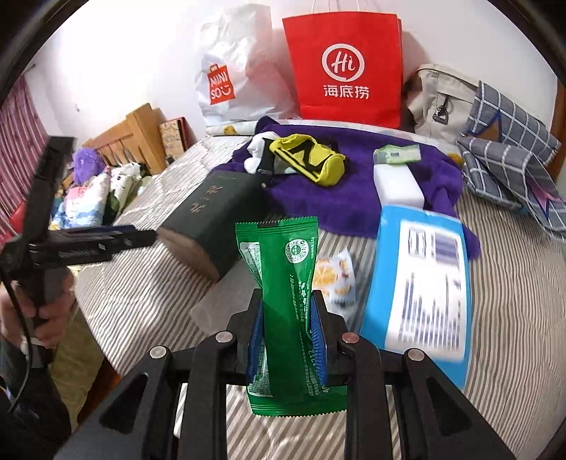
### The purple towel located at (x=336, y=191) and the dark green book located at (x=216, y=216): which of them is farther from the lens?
the purple towel

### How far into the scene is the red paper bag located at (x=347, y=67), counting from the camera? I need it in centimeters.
31.4 centimetres

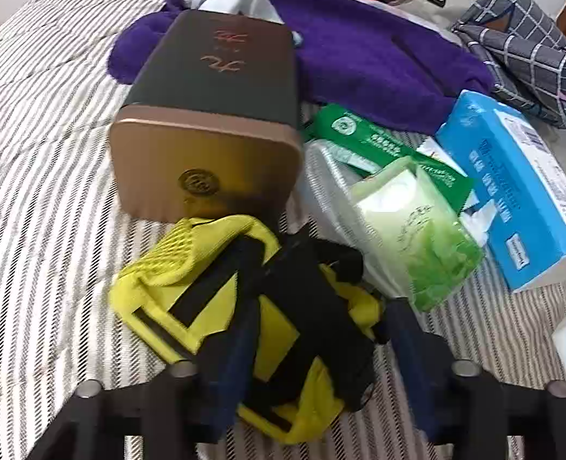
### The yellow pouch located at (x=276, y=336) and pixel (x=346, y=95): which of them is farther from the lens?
pixel (x=346, y=95)

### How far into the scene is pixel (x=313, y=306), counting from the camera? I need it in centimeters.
10.9 centimetres

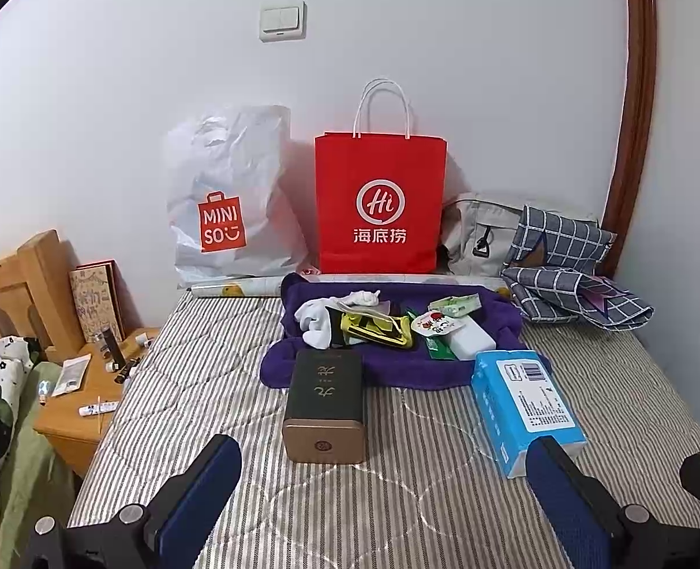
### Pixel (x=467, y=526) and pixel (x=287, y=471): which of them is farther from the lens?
pixel (x=287, y=471)

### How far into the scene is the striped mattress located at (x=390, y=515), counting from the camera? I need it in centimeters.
29.1 centimetres

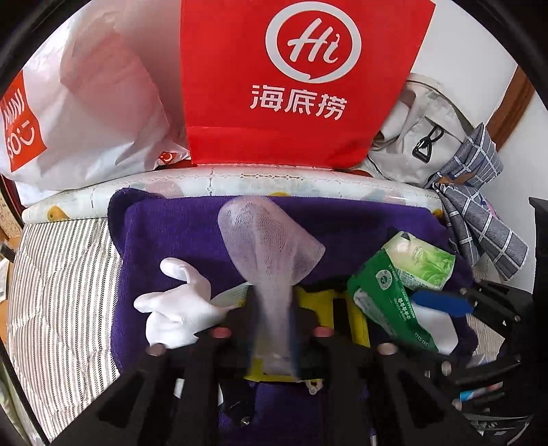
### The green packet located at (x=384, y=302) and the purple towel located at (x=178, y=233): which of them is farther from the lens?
the purple towel

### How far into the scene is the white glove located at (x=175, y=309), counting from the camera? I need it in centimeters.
10.1 centimetres

